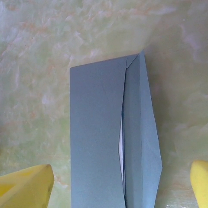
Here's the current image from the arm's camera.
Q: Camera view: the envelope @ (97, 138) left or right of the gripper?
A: left
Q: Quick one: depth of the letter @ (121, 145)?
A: 20.1 cm
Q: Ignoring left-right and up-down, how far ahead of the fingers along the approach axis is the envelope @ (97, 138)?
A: 11.2 cm
